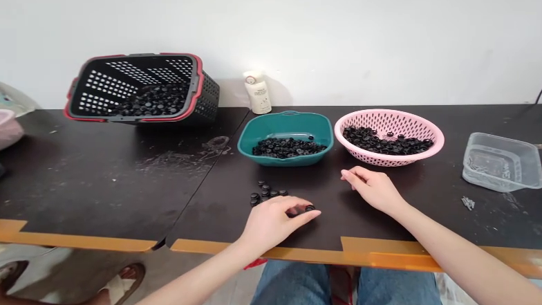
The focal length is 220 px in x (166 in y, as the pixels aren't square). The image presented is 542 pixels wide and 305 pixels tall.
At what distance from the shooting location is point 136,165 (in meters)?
0.620

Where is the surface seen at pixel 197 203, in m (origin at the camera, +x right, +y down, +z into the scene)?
(-0.143, 0.130, 0.481)

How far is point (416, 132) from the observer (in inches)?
19.49

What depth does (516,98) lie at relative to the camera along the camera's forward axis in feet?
1.861

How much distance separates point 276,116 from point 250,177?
0.218 meters

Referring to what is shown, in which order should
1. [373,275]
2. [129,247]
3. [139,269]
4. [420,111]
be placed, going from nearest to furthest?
[129,247]
[373,275]
[420,111]
[139,269]

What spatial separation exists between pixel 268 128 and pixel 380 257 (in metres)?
0.430

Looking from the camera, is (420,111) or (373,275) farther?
(420,111)

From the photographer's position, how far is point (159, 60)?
0.599m

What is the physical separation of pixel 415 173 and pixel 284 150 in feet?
0.989

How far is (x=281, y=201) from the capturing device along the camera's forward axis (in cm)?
37.0

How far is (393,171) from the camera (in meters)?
0.471

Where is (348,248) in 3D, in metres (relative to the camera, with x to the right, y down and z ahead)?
(0.125, 0.201, 0.365)

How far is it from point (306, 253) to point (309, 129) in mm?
359

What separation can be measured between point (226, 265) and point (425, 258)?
11.34 inches

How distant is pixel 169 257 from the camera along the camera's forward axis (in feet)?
3.930

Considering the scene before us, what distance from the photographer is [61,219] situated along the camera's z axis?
51.3 cm

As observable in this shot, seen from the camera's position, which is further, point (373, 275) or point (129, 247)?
point (373, 275)

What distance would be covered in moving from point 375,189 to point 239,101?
0.578m

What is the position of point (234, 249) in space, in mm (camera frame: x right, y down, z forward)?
(-48, 180, 347)

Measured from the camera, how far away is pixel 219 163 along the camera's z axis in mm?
575

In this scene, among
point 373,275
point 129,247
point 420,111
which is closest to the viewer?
point 129,247
